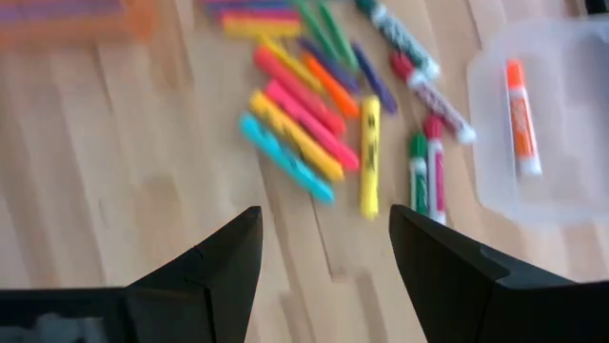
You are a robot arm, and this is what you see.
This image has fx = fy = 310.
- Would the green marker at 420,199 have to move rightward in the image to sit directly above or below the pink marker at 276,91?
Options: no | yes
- no
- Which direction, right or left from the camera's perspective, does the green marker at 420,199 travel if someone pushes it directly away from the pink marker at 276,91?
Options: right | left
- right
